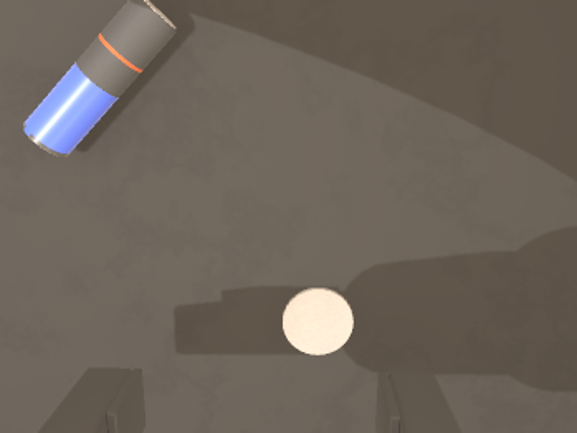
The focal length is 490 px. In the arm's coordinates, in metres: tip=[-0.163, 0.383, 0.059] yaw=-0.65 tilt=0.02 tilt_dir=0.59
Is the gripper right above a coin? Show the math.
Coin: at (318, 321)
Going straight down, the gripper lands at: (268, 337)
Gap right in the picture ~ 0.017 m
Gap up in the picture ~ 0.008 m
Picture right, in the arm's axes = (cos(yaw), sin(yaw)) = (cos(-0.65), sin(-0.65)) = (0.796, -0.605)
Picture up, in the arm's axes = (-sin(yaw), cos(yaw)) = (0.605, 0.796)
Move = gap right * picture right + gap up * picture up = 0.017 * (0.796, -0.605) + 0.008 * (0.605, 0.796) = (0.018, -0.004) m
Target = tip + move = (-0.163, 0.383) + (0.018, -0.004) = (-0.145, 0.379) m
Distance to move = sqrt(0.018**2 + (-0.004)**2) = 0.018 m
Lined up (within 0.02 m)? 0.018 < 0.02, so yes
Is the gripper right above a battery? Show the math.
Battery: at (100, 76)
Going straight down, the gripper lands at: (268, 337)
Gap right in the picture ~ -0.045 m
Gap up in the picture ~ 0.084 m
Picture right, in the arm's axes = (cos(yaw), sin(yaw)) = (cos(-0.65), sin(-0.65)) = (0.796, -0.605)
Picture up, in the arm's axes = (-sin(yaw), cos(yaw)) = (0.605, 0.796)
Move = gap right * picture right + gap up * picture up = -0.045 * (0.796, -0.605) + 0.084 * (0.605, 0.796) = (0.015, 0.094) m
Target = tip + move = (-0.163, 0.383) + (0.015, 0.094) = (-0.148, 0.477) m
Distance to move = sqrt(0.015**2 + 0.094**2) = 0.095 m
Lined up (within 0.02 m)? 0.095 >= 0.02, so no
